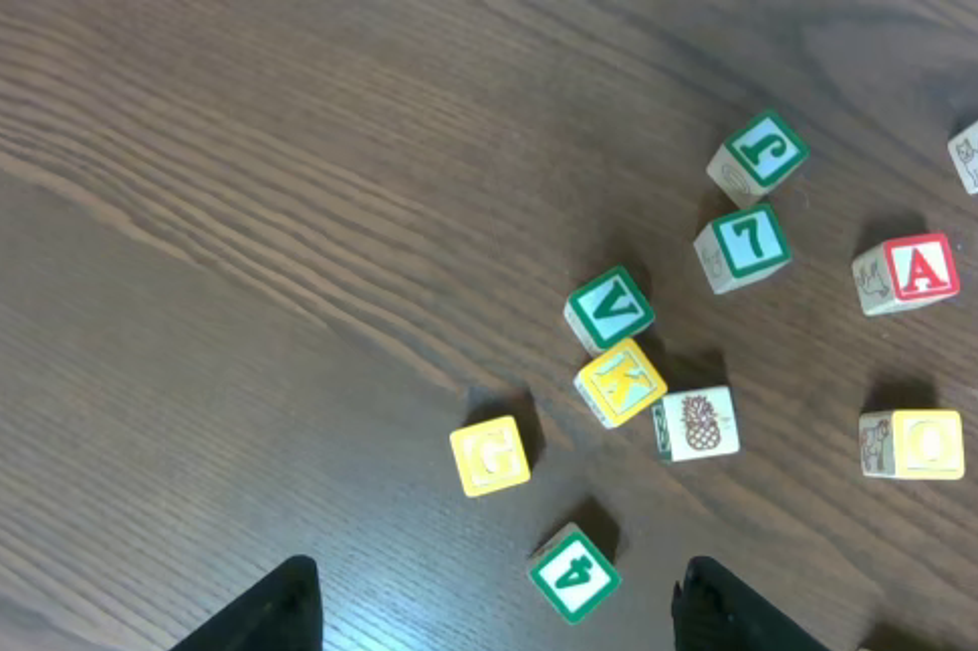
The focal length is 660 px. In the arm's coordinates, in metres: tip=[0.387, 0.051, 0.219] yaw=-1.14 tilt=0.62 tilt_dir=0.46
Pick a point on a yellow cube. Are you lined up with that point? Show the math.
Yellow cube: at (491, 454)
Going straight down, the gripper lands at: (498, 506)
Gap right in the picture ≈ -0.003 m
Gap up in the picture ≈ 0.025 m
Picture right, in the arm's axes = (cos(yaw), sin(yaw)) = (cos(-1.14), sin(-1.14)) = (0.418, -0.909)
Picture up, in the arm's axes = (-sin(yaw), cos(yaw)) = (0.909, 0.418)
Move = gap right · picture right + gap up · picture up = -0.003 · (0.418, -0.909) + 0.025 · (0.909, 0.418) = (0.021, 0.013) m
New position = tip + move = (0.387, 0.051) + (0.021, 0.013) = (0.408, 0.064) m
Distance to move = √(0.021² + 0.013²) = 0.025 m
Lined up (within 0.02 m)? 0.025 ≥ 0.02, so no
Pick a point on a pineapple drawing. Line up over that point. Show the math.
Pineapple drawing: at (696, 412)
Going straight down, the gripper lands at: (498, 506)
Gap right in the picture ≈ 0.088 m
Gap up in the picture ≈ 0.044 m
Picture right, in the arm's axes = (cos(yaw), sin(yaw)) = (cos(-1.14), sin(-1.14)) = (0.418, -0.909)
Picture up, in the arm's axes = (-sin(yaw), cos(yaw)) = (0.909, 0.418)
Move = gap right · picture right + gap up · picture up = 0.088 · (0.418, -0.909) + 0.044 · (0.909, 0.418) = (0.077, -0.062) m
New position = tip + move = (0.387, 0.051) + (0.077, -0.062) = (0.464, -0.011) m
Distance to move = √(0.077² + (-0.062)²) = 0.099 m
Lined up before moving (within 0.02 m)? 0.099 ≥ 0.02, so no
